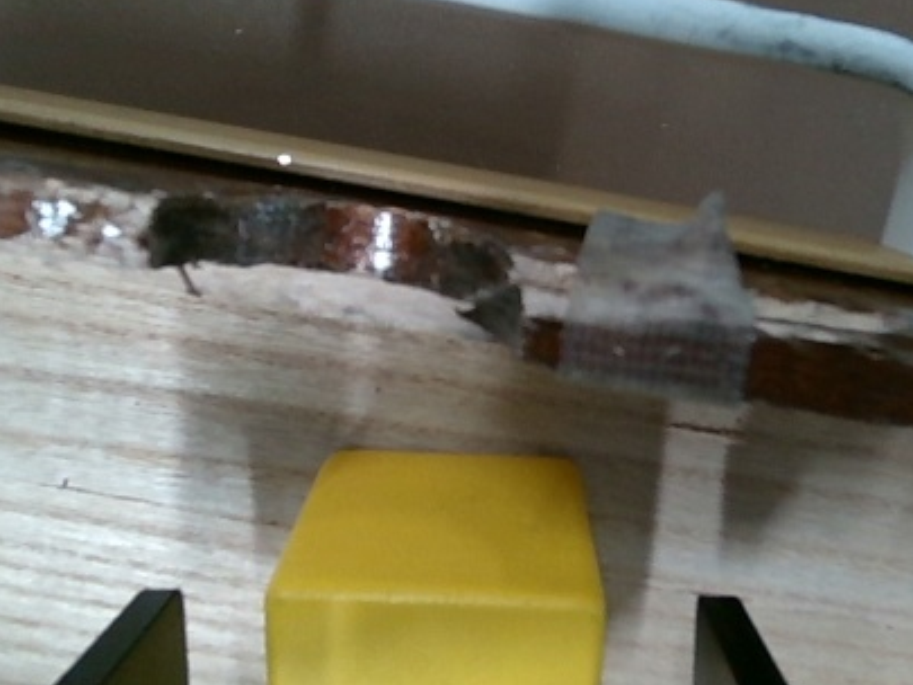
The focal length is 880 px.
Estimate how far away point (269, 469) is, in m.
0.173
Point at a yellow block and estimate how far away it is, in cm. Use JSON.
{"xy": [433, 602], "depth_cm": 13.0}
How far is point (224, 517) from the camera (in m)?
0.176
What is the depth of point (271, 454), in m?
0.172
